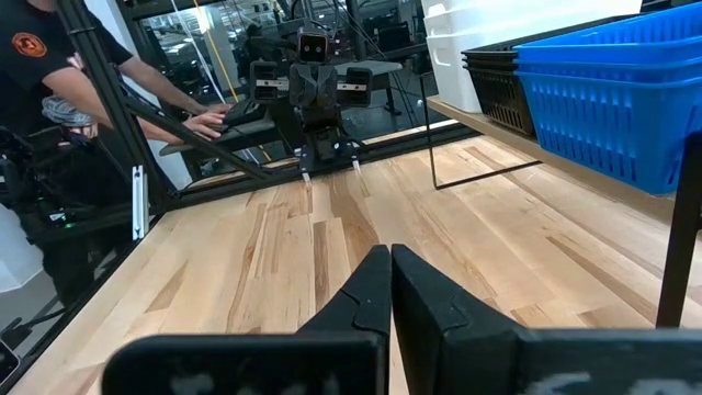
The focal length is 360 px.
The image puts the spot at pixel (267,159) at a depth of 1.190 m.
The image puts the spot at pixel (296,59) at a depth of 0.558 m.
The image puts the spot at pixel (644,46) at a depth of 0.143 m.
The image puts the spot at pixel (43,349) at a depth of 0.411 m.
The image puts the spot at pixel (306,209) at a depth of 0.629 m.
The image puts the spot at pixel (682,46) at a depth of 0.135 m.
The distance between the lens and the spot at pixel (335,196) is 0.648 m.
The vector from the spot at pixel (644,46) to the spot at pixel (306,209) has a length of 0.534 m.
